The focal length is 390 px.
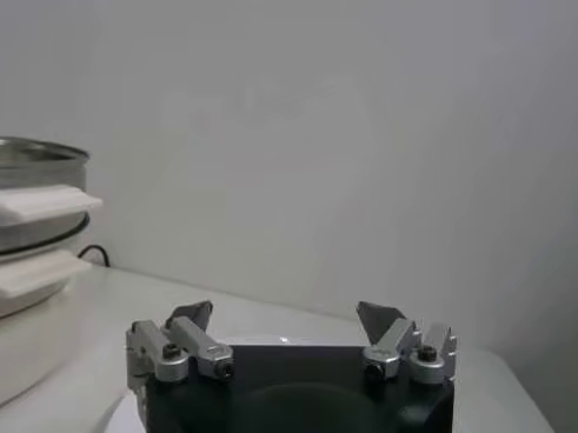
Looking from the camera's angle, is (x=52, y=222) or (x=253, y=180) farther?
(x=253, y=180)

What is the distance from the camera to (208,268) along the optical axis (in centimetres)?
62.1

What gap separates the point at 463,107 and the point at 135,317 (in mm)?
513

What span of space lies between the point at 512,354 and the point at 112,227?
0.645m

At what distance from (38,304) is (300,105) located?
39.9 cm

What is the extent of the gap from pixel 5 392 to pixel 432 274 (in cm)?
50.5

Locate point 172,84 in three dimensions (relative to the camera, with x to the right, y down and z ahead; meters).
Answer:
(-0.180, -0.204, 0.584)

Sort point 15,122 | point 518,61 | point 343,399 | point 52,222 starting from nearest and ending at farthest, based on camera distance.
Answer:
point 343,399
point 52,222
point 518,61
point 15,122

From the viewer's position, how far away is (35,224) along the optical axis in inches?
12.04

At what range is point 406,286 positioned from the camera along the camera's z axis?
0.559 m

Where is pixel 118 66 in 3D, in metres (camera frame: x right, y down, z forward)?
(-0.273, -0.240, 0.599)

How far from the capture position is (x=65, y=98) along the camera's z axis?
62.8cm

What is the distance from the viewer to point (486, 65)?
488mm

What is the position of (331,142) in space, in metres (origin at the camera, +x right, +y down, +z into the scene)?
(0.058, -0.103, 0.544)

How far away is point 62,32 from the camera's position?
2.005ft

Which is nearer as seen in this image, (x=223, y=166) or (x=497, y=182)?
(x=497, y=182)

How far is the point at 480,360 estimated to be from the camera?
52.8 cm

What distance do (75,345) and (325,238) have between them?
352mm

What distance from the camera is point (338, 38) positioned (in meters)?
0.520

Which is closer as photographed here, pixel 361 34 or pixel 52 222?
pixel 52 222

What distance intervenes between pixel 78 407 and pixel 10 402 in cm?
5.9

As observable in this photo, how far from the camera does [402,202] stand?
538 mm

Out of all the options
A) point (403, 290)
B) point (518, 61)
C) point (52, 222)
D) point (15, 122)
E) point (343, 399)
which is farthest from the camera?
point (15, 122)
